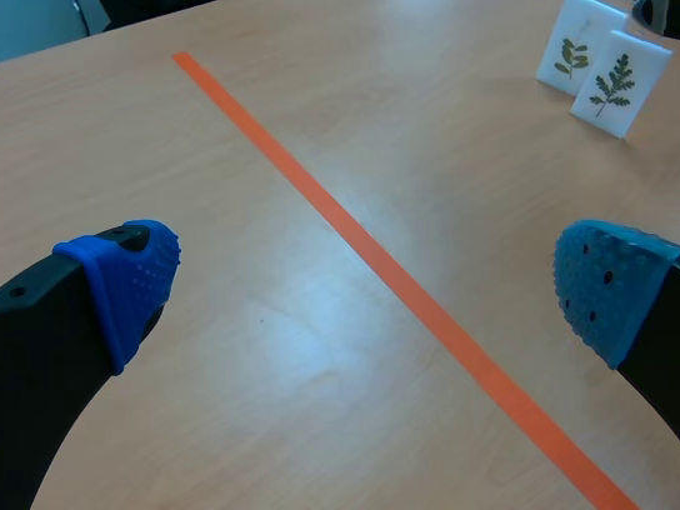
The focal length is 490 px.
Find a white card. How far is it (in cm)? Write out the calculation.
Position in the image: (628, 69)
Edge pixels: (598, 126), (642, 41)
Size in pixels = √((642 − 598)² + (126 − 41)²) = 96 px
True size ≈ 8.5 cm
Distance = focal length × true size ÷ size in pixels = 490 × 8.5 ÷ 96 = 43.4 cm
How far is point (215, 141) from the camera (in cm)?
44.7
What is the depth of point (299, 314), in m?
0.339
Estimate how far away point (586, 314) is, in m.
0.102
